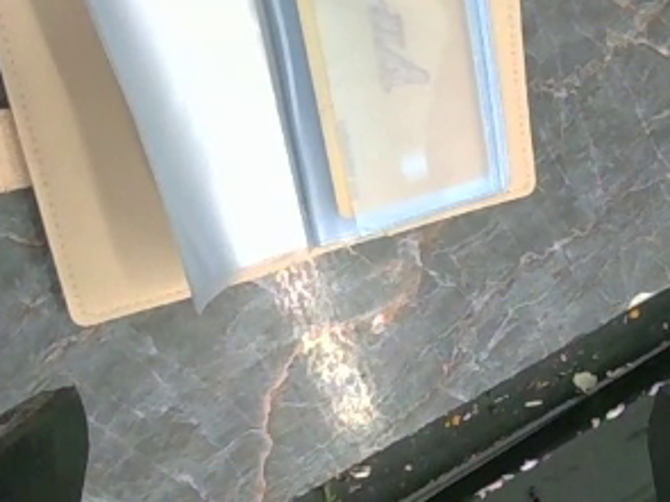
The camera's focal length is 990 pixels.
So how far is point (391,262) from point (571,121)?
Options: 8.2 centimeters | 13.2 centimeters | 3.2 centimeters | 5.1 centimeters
8.2 centimeters
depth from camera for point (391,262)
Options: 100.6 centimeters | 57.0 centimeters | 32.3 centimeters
32.3 centimeters
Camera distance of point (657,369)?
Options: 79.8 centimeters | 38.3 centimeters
38.3 centimeters
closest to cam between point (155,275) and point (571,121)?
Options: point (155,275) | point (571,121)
point (155,275)
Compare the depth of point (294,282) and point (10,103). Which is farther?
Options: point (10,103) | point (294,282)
point (294,282)
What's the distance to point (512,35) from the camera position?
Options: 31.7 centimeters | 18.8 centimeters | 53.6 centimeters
31.7 centimeters
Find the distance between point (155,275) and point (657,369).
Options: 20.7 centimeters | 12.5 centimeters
20.7 centimeters
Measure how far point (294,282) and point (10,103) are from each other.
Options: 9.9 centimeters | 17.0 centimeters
9.9 centimeters
